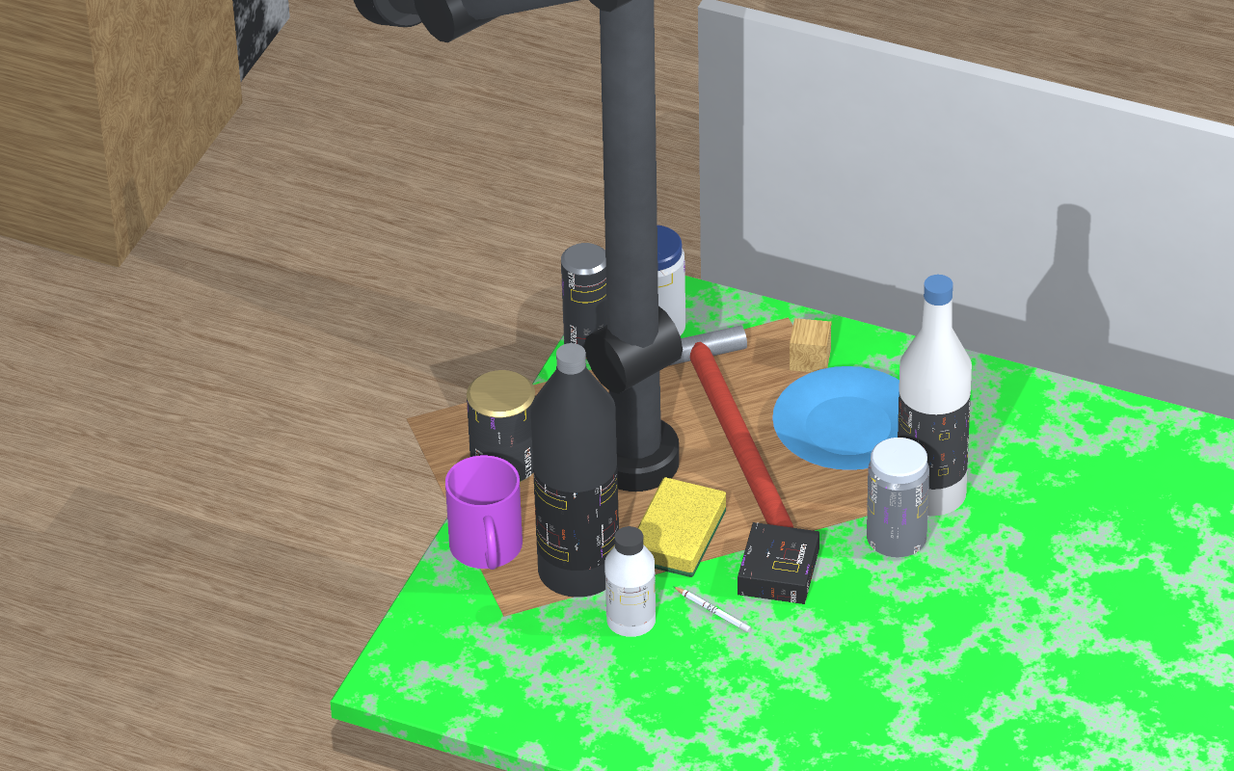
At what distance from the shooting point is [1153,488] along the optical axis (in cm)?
501.3

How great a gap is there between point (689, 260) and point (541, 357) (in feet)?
0.898

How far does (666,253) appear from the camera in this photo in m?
5.118

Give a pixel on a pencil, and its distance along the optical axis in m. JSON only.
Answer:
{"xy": [713, 609], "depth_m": 4.883}

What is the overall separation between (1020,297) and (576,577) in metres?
0.862

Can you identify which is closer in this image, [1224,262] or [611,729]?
[611,729]

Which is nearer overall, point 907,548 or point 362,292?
point 907,548

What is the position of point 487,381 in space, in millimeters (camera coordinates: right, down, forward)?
(-140, -5, 4997)

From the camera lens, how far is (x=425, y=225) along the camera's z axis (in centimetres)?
631.7

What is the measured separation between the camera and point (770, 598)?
489.7cm

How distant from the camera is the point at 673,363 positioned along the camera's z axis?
5.162 meters

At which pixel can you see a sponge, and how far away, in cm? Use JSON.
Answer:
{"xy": [682, 524], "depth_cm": 494.4}

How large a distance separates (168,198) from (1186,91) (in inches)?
56.33

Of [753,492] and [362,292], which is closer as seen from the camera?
[753,492]

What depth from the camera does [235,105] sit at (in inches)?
255.59

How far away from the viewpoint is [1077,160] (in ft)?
17.472

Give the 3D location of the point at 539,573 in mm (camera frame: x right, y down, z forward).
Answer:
(-83, 201, 4928)

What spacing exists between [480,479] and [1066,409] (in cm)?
66.4

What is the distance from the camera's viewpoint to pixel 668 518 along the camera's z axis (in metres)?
4.952
